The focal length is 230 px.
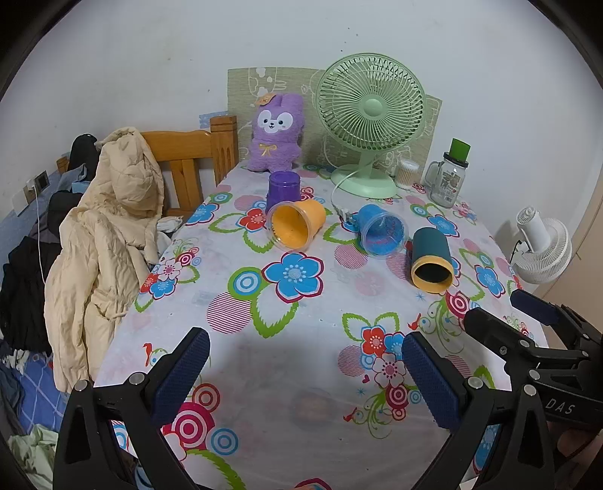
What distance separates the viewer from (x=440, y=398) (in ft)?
0.216

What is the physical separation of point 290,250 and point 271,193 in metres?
0.107

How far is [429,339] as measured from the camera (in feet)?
0.848

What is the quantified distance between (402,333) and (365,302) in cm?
6.5

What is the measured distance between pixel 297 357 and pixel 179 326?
0.147 meters

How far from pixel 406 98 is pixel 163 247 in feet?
2.258

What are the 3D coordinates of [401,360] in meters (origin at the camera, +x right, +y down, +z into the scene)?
(0.114, 0.114, 0.238)

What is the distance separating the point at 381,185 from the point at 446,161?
19.4cm

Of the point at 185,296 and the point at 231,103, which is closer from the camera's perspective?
the point at 185,296

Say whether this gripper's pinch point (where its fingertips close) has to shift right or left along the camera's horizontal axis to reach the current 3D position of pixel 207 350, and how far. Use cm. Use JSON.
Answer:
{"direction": "left", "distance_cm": 4.9}

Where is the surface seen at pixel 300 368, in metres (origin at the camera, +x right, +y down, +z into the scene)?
(-0.004, 0.111, 0.228)

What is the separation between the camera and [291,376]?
221mm

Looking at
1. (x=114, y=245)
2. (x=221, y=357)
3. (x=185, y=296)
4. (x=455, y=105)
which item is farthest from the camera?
(x=455, y=105)

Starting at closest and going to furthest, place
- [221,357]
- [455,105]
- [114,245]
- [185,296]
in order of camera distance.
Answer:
[221,357], [185,296], [114,245], [455,105]

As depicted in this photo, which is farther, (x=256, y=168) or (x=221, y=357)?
(x=256, y=168)

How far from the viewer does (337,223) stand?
421mm

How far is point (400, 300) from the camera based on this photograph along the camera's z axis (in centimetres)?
30.1

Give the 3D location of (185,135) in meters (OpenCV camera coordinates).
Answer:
(-0.349, -0.375, 0.543)

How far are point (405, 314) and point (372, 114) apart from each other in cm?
34.8

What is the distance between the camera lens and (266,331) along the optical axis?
25.7 cm

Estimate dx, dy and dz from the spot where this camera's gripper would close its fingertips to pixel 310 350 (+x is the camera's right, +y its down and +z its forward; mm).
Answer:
(8, 62, 113)

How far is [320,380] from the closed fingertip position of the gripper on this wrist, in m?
0.126

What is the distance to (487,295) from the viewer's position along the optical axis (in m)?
0.315

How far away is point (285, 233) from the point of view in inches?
14.67

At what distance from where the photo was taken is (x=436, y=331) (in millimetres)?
267

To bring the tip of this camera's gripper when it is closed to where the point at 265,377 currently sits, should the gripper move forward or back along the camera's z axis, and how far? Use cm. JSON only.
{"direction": "forward", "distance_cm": 8.6}

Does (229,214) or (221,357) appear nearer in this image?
(221,357)
